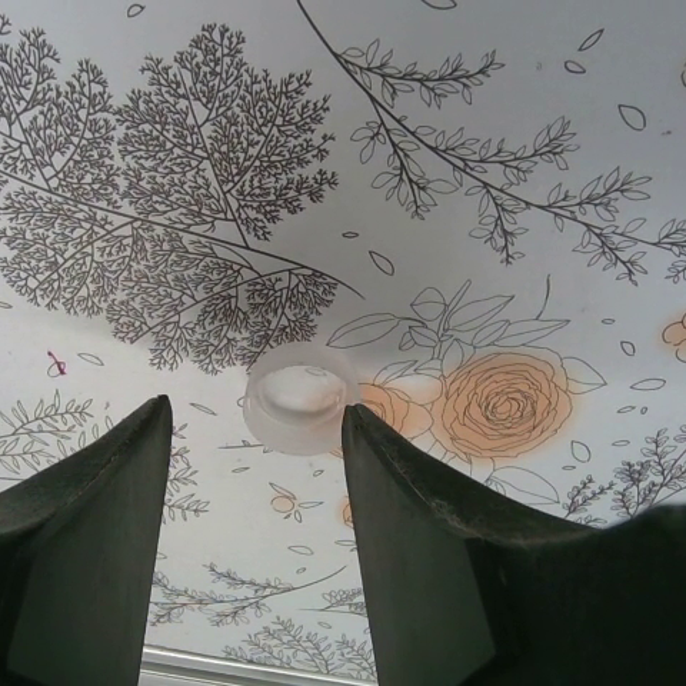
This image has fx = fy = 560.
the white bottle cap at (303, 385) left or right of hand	Right.
